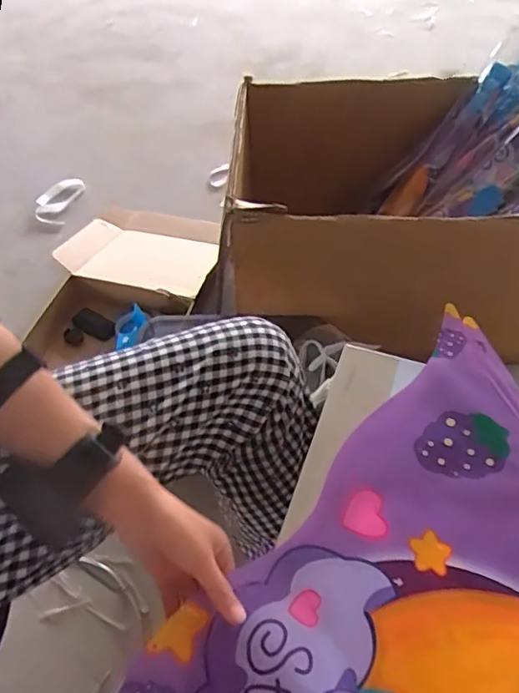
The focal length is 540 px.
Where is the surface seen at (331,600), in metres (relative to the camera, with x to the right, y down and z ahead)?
(0.062, 0.219, 0.462)

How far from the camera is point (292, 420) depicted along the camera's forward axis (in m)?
0.613

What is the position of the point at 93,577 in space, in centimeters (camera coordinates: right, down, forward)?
(-28.4, 39.4, 91.7)

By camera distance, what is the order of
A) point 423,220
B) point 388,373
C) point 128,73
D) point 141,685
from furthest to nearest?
point 128,73
point 423,220
point 388,373
point 141,685

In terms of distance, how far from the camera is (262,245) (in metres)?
0.892

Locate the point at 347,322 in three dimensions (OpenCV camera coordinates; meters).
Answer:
(0.164, -0.044, 1.000)

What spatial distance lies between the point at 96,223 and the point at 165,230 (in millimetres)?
182

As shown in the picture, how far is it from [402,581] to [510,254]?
1.919 feet

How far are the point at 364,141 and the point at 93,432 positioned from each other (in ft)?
2.990

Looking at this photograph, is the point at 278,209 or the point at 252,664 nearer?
the point at 252,664

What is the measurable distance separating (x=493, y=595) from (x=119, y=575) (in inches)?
26.12

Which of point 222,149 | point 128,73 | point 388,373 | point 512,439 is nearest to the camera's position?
point 512,439

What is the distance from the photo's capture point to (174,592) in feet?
1.546

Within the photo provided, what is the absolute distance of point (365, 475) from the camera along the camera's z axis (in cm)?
52.9

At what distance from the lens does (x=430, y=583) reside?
466mm

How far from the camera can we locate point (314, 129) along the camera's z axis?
1.119 m

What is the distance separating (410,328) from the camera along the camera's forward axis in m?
0.986

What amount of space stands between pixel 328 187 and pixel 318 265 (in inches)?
13.19

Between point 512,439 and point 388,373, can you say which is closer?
point 512,439

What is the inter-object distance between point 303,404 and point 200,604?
0.256 meters

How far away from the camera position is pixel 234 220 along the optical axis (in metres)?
0.863

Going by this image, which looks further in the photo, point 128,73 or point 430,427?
point 128,73

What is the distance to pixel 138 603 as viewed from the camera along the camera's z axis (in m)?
0.890
